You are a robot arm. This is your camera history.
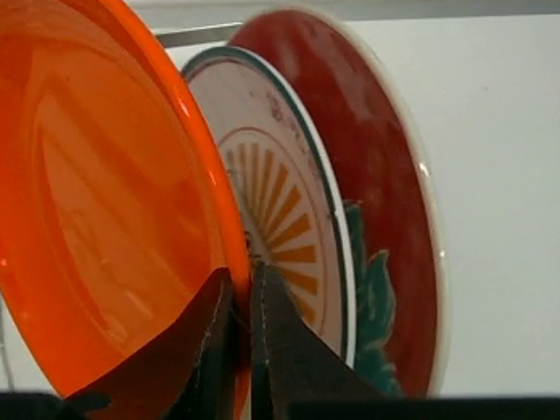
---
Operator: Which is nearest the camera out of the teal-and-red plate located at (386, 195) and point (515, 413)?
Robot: Point (515, 413)
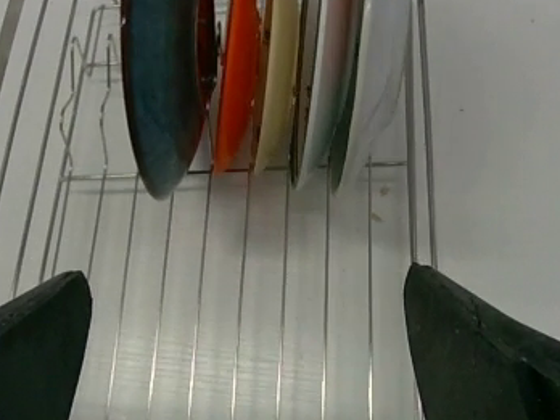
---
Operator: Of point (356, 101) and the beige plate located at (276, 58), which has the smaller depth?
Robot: Point (356, 101)
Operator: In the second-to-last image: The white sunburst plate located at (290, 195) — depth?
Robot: 0.267 meters
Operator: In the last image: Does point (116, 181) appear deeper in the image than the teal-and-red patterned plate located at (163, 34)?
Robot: Yes
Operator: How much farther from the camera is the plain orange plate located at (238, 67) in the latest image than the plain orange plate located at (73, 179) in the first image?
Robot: 0.170 meters
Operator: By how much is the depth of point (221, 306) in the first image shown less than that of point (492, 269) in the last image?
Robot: 0.313 meters
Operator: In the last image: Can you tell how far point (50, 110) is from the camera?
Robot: 0.525 meters
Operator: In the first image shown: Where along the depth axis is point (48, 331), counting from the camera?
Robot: 0.224 meters
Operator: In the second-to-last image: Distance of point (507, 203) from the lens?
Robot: 0.469 meters
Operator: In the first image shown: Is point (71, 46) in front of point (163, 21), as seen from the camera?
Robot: Yes
